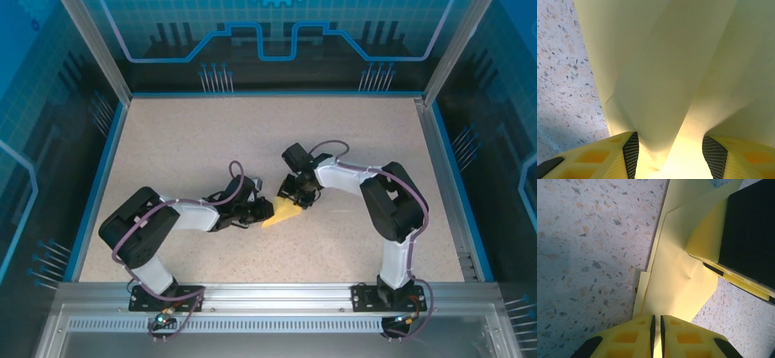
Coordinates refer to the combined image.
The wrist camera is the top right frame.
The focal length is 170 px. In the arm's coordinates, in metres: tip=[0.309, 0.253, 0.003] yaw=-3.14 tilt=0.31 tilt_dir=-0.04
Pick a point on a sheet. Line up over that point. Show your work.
Sheet: at (671, 59)
Spot straight below the gripper: (675, 138)
Gap right in the picture: about -0.001 m
Gap up in the picture: about 0.047 m
Picture right, in the arm's axes = (cos(yaw), sin(yaw)) = (cos(-3.14), sin(-3.14)) = (-1.000, -0.002)
Picture up, in the arm's axes = (-sin(yaw), cos(yaw)) = (0.002, -1.000)
Move = gap right * picture right + gap up * picture up = -0.001 * (-1.000, -0.002) + 0.047 * (0.002, -1.000) = (0.001, -0.047) m
Target = tip + move = (0.309, 0.253) + (0.001, -0.047) = (0.310, 0.206) m
Distance to move = sqrt(0.001^2 + (-0.047)^2) = 0.047 m
Lined up already (within 0.02 m)? 0.047 >= 0.02, so no
